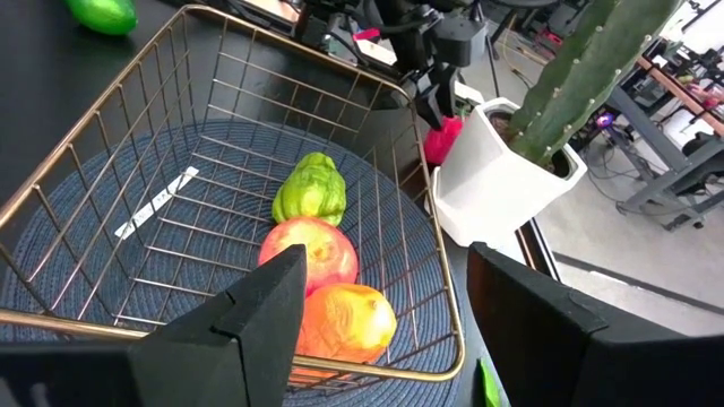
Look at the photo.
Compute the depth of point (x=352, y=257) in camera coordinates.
Around 27.8 cm.
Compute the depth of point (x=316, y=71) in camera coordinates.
Around 57.6 cm.
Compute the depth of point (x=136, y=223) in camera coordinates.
Around 29.5 cm.
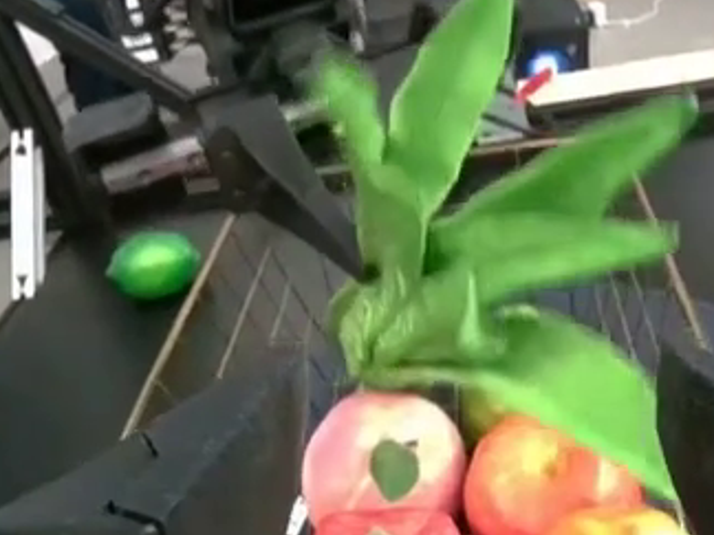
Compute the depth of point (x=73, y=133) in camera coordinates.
Around 68.7 cm.
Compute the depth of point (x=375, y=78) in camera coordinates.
Around 26.7 cm.
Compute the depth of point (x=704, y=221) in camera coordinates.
Around 50.1 cm.
